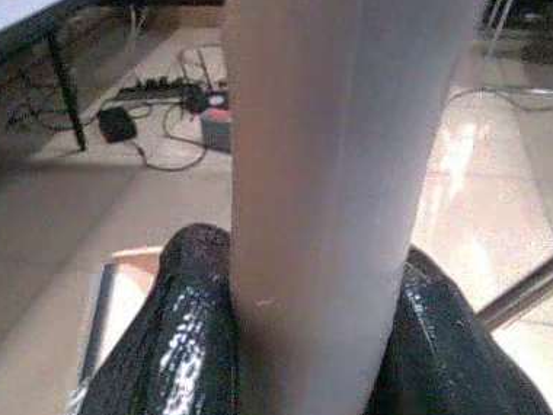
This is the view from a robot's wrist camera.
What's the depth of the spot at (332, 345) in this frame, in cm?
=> ~6.6 centimeters.
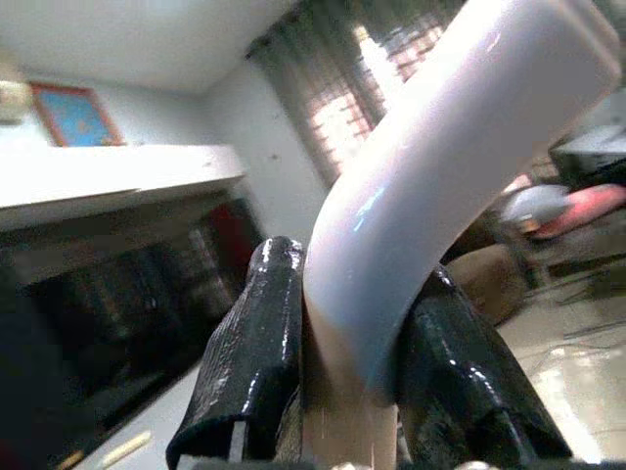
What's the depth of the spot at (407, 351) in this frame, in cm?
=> ~6.7 centimeters.
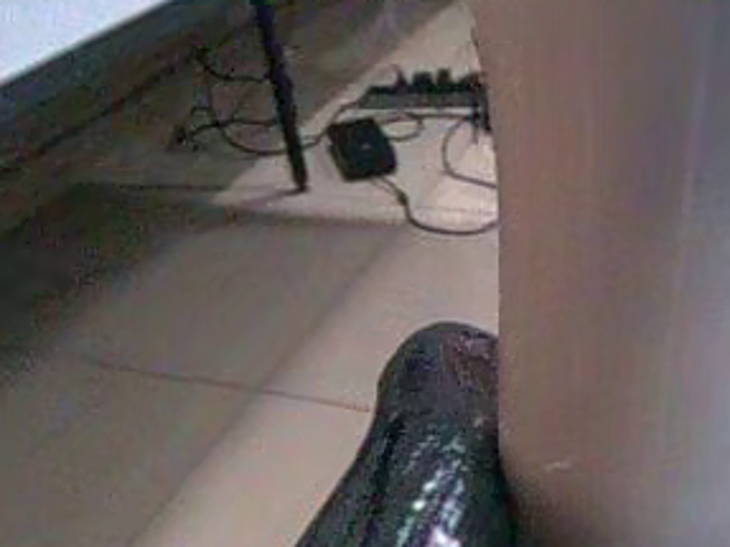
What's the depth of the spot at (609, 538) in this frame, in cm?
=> ~6.4 centimeters.
